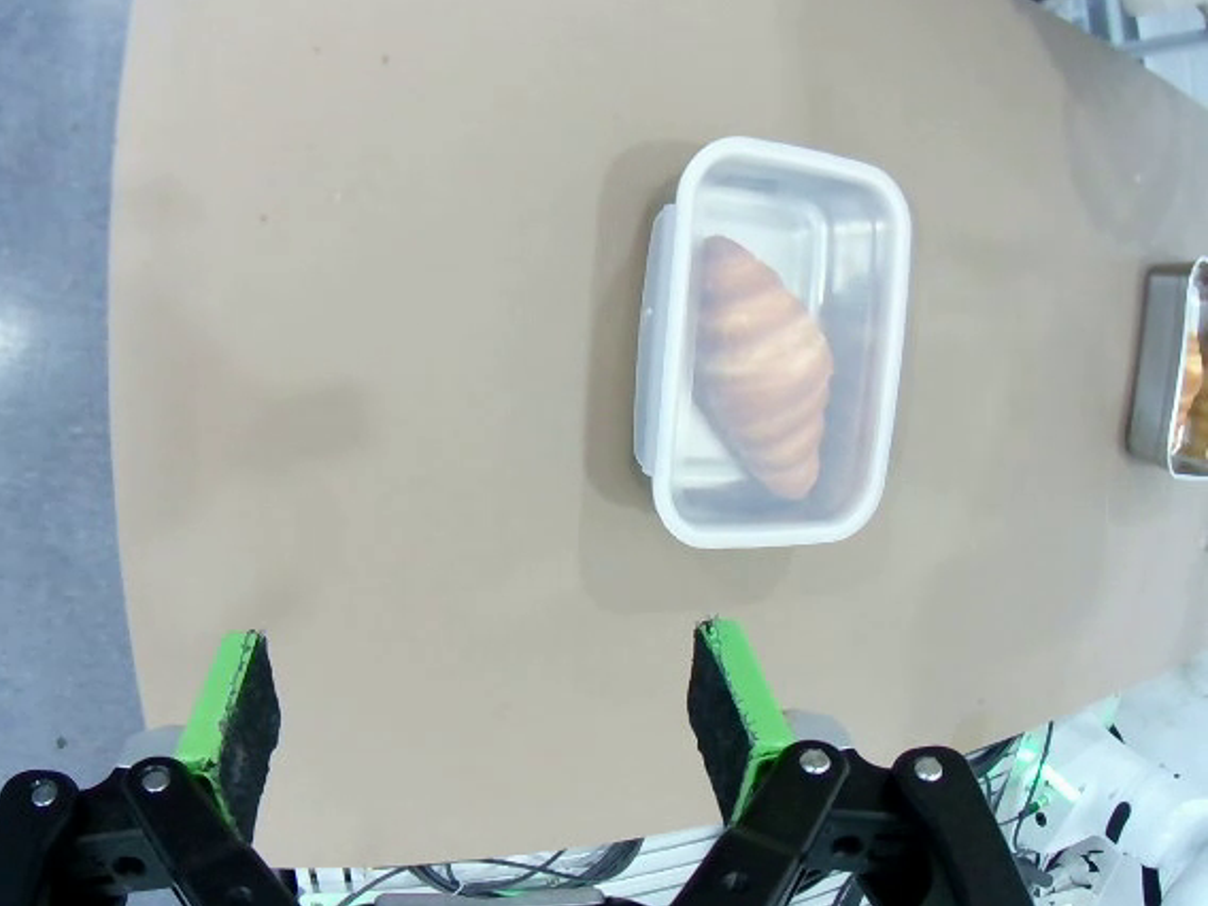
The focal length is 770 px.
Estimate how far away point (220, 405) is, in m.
0.361
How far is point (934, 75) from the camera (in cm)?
40.6
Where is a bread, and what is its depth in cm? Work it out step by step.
Position in the image: (762, 362)
Edge pixels: (760, 480), (767, 266)
Size in pixels = sqrt((767 - 760)**2 + (480 - 266)**2) = 214 px
Real size ~ 12.1 cm
Depth = focal length * real size / size in pixels = 770 * 12.1 / 214 = 43.5 cm
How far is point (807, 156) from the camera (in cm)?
36.8
